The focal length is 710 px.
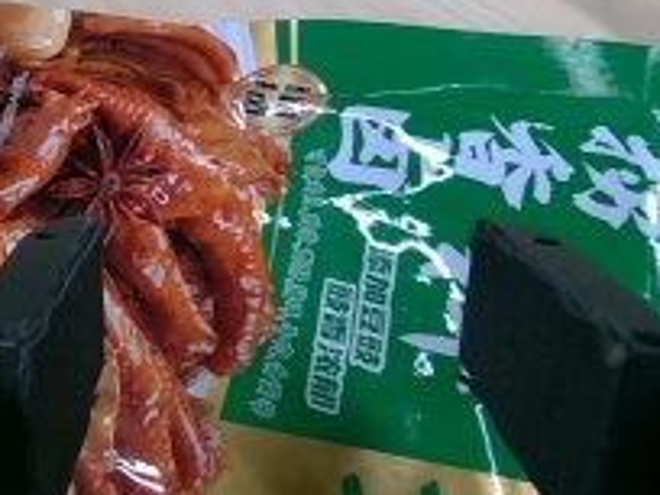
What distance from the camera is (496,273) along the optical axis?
0.315 ft

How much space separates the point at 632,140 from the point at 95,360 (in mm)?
130

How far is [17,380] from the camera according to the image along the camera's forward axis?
0.07m

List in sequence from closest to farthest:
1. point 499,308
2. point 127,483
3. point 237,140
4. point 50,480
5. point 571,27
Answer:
point 50,480 → point 499,308 → point 127,483 → point 237,140 → point 571,27

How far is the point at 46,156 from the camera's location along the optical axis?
16.3 centimetres

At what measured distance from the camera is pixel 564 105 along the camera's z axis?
171mm

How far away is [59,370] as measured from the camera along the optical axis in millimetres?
75

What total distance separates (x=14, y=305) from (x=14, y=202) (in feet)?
0.32

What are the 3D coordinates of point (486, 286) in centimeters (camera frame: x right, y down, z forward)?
(2.0, 0.5, 9.8)

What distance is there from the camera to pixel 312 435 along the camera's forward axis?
0.14m

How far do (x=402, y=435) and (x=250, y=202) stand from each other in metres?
0.06

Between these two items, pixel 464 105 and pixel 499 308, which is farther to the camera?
pixel 464 105

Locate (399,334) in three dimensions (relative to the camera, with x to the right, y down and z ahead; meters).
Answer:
(0.013, 0.018, 0.147)

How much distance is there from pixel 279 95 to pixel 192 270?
0.163 ft

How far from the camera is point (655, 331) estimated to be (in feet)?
0.25

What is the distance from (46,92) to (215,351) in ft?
0.28

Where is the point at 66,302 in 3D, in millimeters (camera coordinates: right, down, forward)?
(-30, 6, 77)

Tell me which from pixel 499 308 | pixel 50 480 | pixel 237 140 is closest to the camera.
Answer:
pixel 50 480

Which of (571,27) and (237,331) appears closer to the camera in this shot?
(237,331)

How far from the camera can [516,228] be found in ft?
0.33

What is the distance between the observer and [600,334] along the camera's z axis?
0.08m

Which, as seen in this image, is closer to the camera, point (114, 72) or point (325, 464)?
point (325, 464)
